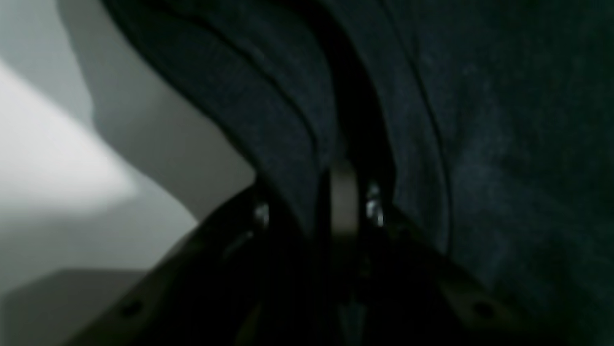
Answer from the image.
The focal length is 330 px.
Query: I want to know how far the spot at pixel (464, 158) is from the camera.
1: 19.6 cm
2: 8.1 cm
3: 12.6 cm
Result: 3
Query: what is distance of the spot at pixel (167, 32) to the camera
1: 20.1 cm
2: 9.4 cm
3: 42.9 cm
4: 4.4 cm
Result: 2
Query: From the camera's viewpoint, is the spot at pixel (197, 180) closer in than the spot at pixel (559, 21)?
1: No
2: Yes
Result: 2
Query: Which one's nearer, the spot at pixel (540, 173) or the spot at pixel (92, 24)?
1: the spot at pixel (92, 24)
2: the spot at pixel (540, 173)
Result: 1
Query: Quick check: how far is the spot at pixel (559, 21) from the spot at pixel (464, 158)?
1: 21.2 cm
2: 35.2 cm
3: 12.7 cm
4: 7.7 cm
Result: 4
